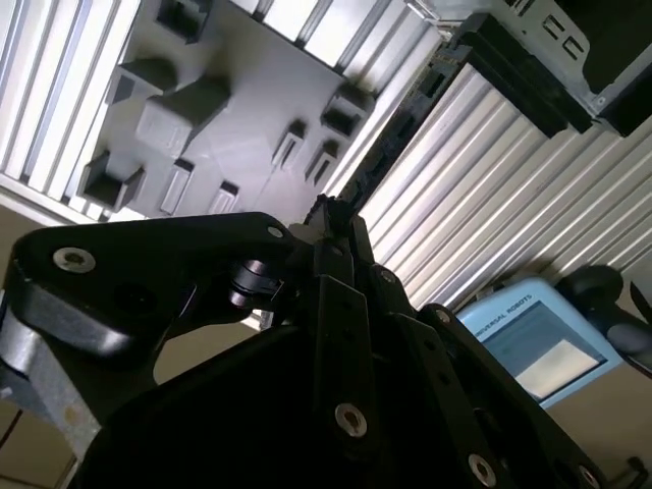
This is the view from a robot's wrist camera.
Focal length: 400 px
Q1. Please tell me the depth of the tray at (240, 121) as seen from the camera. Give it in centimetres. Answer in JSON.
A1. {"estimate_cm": 36.4}

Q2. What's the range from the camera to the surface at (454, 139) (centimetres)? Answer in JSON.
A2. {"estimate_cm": 38.2}

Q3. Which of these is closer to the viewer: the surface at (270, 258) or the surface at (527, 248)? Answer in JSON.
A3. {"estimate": "surface at (270, 258)"}

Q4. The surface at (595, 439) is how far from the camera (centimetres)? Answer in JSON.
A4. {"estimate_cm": 178.8}

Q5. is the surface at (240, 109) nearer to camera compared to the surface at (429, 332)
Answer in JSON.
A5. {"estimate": false}

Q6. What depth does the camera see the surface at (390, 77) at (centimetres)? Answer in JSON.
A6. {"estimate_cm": 35.4}

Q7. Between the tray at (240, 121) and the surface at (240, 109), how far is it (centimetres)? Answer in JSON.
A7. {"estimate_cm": 1.1}

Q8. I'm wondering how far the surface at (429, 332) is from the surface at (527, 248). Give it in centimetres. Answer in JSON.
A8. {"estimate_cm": 40.1}

